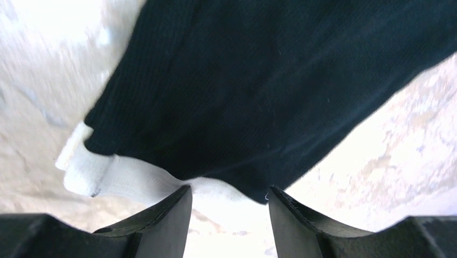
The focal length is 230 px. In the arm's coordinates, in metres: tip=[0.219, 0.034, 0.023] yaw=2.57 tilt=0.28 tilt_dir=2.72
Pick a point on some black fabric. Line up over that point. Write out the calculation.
Black fabric: pixel (249, 79)
Going straight down, the gripper lands at: (224, 175)
Gap right in the picture ≈ 0.015 m
Gap up in the picture ≈ 0.067 m
Picture right, in the arm's axes = (cos(yaw), sin(yaw)) = (cos(2.57), sin(2.57)) = (-0.841, 0.541)
Picture up, in the arm's axes = (-sin(yaw), cos(yaw)) = (-0.541, -0.841)
Move = gap right × picture right + gap up × picture up = 0.015 × (-0.841, 0.541) + 0.067 × (-0.541, -0.841) = (-0.049, -0.048) m
Target = tip + move = (0.219, 0.034) + (-0.049, -0.048) = (0.170, -0.014) m
Distance to move = √((-0.049)² + (-0.048)²) = 0.069 m
Lined up already (within 0.02 m)? 0.069 ≥ 0.02, so no
